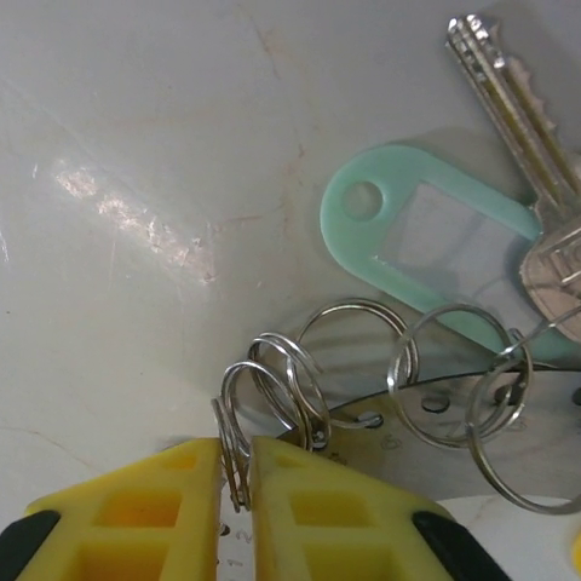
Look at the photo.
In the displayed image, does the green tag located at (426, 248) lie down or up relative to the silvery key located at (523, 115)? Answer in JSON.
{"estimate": "down"}
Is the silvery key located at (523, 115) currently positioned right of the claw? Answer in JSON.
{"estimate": true}
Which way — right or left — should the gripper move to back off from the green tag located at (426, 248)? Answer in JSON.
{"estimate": "left"}
